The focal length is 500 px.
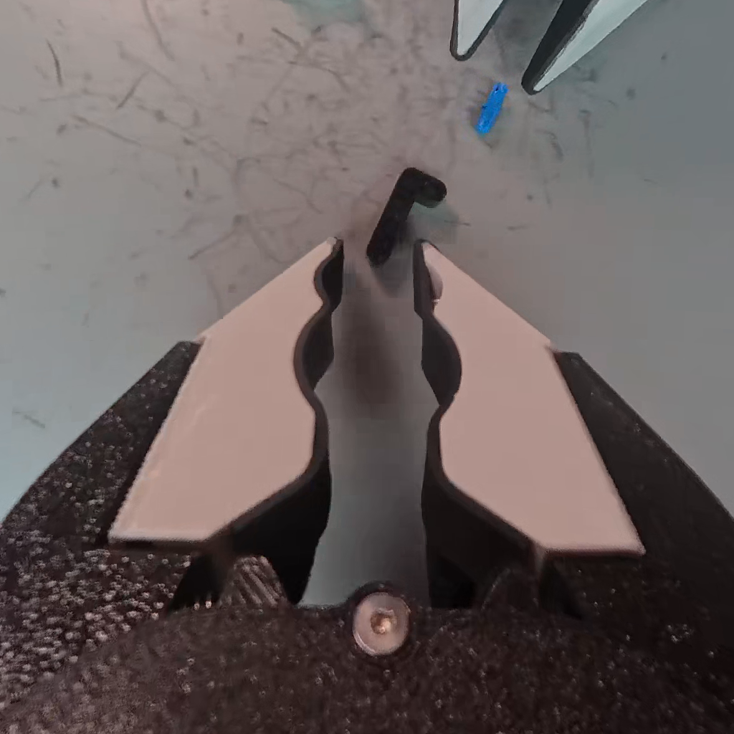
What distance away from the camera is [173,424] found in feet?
0.268

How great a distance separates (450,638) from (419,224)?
0.413 feet

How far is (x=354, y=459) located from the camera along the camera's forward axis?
16.2cm

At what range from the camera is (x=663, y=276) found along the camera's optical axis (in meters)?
0.159

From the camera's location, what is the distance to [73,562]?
0.215 feet

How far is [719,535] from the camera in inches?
2.62

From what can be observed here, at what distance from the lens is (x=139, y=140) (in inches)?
5.97

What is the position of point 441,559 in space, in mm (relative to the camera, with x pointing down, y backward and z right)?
(58, -166, 24)

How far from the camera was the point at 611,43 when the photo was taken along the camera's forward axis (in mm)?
152

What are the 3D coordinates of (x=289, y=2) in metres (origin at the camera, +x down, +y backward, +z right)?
(-0.119, -0.149, -0.025)

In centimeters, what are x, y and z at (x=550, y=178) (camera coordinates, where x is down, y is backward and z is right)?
(-6.3, -15.6, 6.1)

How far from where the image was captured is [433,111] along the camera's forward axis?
0.502ft

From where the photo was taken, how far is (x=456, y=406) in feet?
0.276
